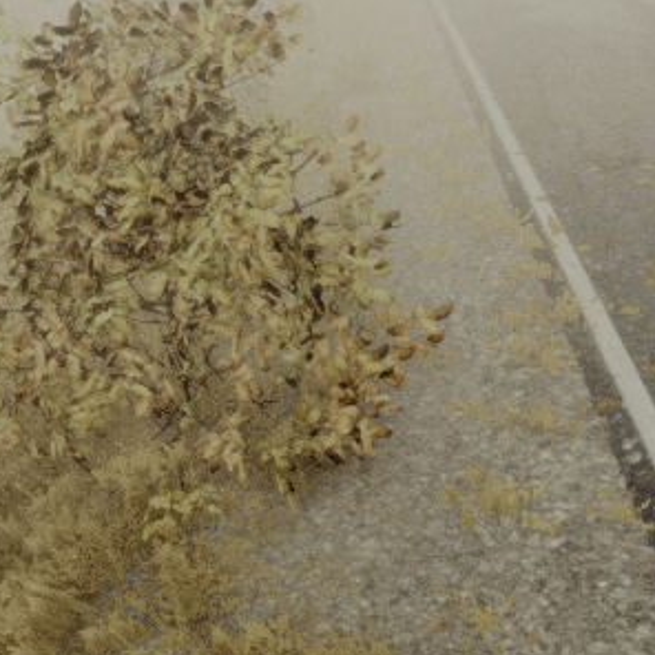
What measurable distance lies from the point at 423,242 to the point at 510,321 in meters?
1.96

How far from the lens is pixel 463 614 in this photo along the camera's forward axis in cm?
396

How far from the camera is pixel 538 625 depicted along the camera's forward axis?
3.98m

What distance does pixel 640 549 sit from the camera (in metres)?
4.32

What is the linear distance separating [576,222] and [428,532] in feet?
14.3

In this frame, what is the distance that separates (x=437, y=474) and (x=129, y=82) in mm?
3229

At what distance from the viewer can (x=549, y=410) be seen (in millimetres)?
5494

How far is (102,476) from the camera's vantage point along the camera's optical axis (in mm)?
4461

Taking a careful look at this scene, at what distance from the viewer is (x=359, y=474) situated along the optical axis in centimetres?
509

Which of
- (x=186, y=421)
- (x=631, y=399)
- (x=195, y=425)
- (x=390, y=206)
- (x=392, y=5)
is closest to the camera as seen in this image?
(x=186, y=421)

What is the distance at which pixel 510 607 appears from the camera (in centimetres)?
408

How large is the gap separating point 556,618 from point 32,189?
3678 mm

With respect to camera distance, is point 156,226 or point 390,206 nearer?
point 156,226

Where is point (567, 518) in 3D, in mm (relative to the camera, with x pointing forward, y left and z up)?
(4591, -1471, -1216)

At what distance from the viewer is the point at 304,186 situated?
9.88m

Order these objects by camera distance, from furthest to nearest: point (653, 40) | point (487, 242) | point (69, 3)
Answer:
point (69, 3) → point (653, 40) → point (487, 242)

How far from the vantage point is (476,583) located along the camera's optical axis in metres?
4.23

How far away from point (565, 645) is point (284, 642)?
4.94ft

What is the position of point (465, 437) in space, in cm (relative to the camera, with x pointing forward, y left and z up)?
(535, -99, -83)

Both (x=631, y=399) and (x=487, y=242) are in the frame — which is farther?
(x=487, y=242)

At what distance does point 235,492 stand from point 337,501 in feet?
2.45

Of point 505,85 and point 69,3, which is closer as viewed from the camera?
point 505,85

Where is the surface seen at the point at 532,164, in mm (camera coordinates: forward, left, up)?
(9248, -2415, 1934)
